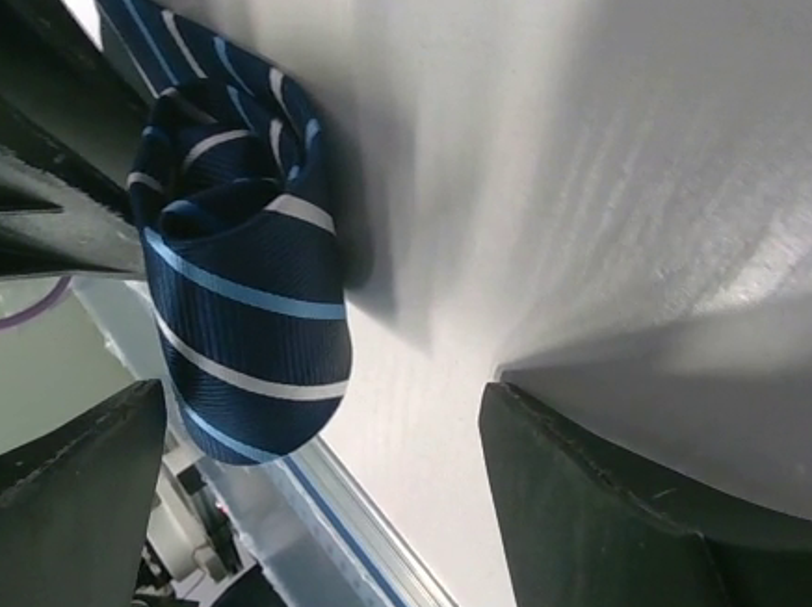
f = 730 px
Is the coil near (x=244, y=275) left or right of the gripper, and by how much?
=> It comes to 1.4 cm left.
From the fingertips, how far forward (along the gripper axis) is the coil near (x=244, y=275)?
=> The coil near (x=244, y=275) is 1.1 cm ahead.
